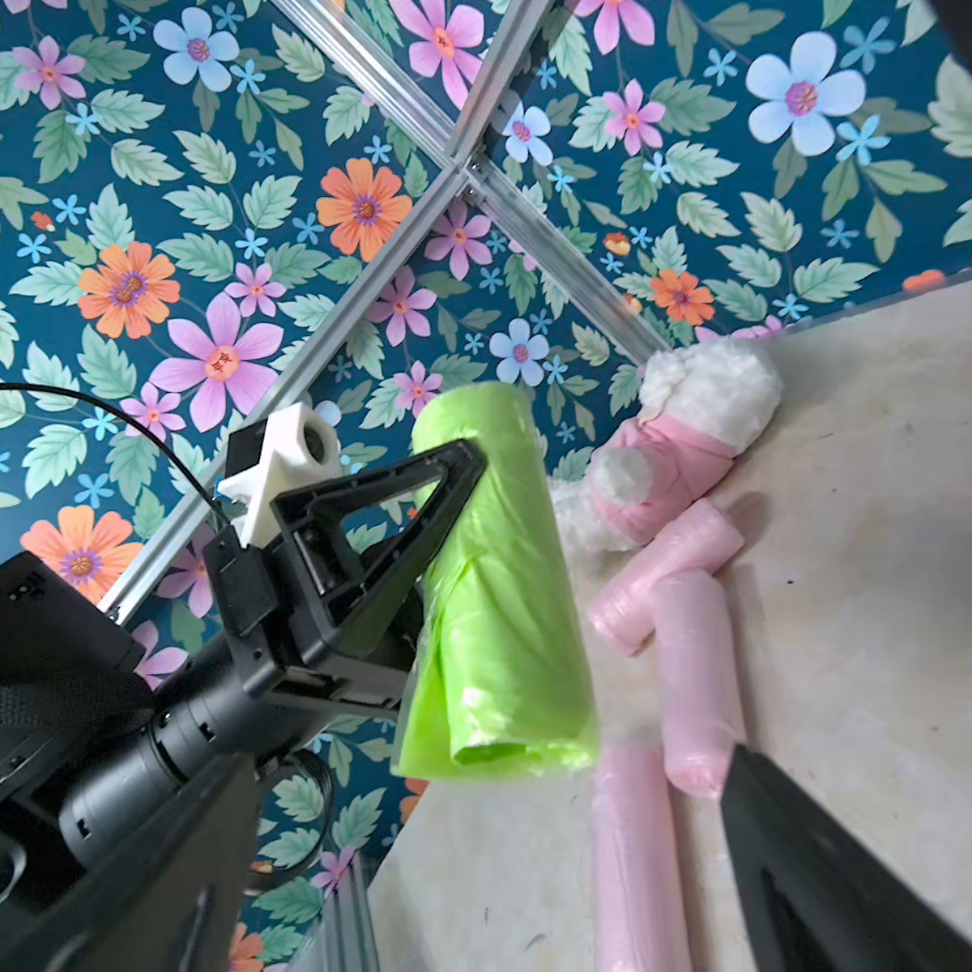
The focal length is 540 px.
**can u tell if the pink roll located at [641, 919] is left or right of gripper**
right

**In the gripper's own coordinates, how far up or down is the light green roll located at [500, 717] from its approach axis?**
down by 38 millimeters

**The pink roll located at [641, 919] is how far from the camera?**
284 millimeters

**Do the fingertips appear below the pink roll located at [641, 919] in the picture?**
no

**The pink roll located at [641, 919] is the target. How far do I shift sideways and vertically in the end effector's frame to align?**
right by 85 millimeters and down by 234 millimeters

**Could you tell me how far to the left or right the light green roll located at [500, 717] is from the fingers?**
right by 6 millimeters

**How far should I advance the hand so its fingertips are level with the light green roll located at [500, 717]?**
46 millimeters

